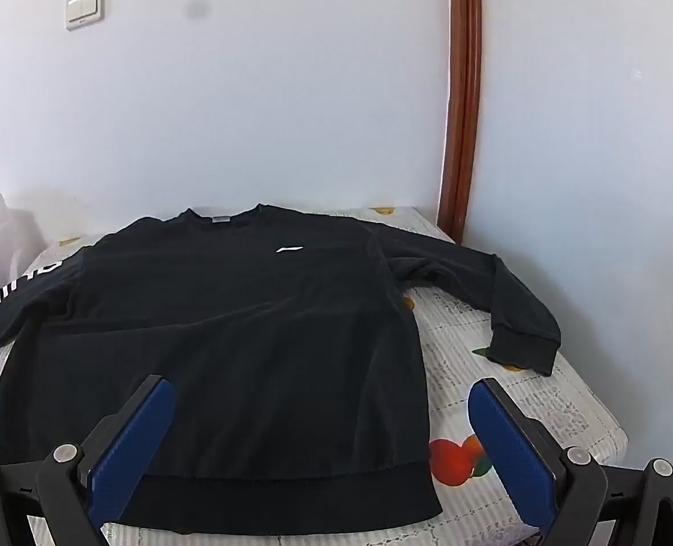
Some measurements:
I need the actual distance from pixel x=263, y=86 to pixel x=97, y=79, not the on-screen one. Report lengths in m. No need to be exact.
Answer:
0.36 m
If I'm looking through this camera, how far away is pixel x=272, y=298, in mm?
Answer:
482 mm
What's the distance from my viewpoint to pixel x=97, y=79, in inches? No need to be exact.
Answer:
20 in
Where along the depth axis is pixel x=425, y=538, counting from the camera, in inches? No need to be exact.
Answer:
9 in
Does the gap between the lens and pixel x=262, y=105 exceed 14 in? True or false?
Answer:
True
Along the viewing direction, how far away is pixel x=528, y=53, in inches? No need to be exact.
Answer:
19 in
